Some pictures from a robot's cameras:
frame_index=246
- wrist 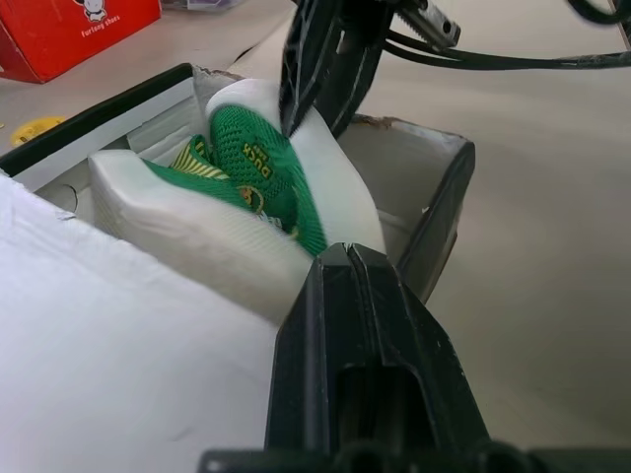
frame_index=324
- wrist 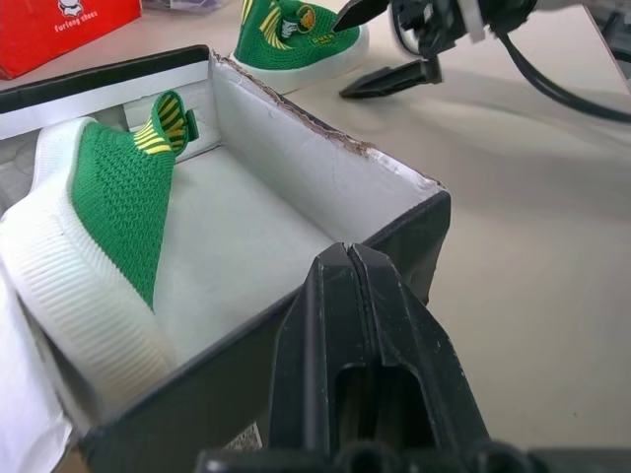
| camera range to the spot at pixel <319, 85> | 31.7 centimetres. |
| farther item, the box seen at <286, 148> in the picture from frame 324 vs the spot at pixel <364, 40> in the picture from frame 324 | The spot at pixel <364, 40> in the picture from frame 324. |
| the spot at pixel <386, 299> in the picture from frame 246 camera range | 6.7 centimetres. |
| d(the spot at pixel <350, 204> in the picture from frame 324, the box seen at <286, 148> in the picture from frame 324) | 4.5 centimetres. |
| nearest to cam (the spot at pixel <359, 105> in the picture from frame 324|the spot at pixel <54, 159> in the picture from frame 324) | The spot at pixel <54, 159> in the picture from frame 324. |
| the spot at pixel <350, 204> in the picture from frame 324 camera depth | 15.9 centimetres. |
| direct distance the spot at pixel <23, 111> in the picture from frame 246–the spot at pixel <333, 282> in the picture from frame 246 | 37.7 centimetres. |
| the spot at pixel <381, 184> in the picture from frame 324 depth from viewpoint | 14.0 centimetres. |
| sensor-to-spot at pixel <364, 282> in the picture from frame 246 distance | 7.1 centimetres. |
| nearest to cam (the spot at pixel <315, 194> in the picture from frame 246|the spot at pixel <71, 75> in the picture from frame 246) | The spot at pixel <315, 194> in the picture from frame 246. |
